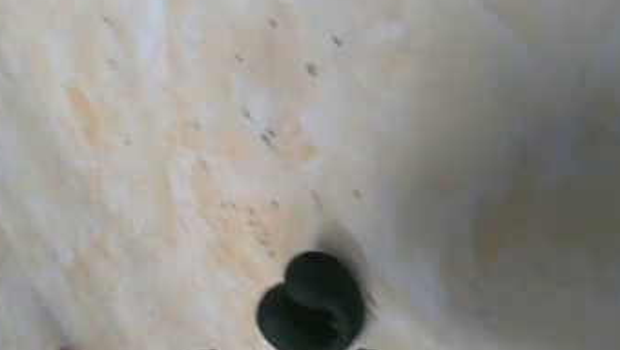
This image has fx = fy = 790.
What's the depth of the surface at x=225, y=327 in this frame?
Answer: 22.2 centimetres
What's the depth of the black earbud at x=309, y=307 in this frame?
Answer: 16.9 centimetres
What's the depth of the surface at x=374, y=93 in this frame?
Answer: 14.5 centimetres
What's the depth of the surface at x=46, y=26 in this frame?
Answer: 23.7 centimetres
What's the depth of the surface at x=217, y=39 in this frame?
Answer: 17.5 centimetres
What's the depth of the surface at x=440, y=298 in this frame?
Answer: 15.0 centimetres
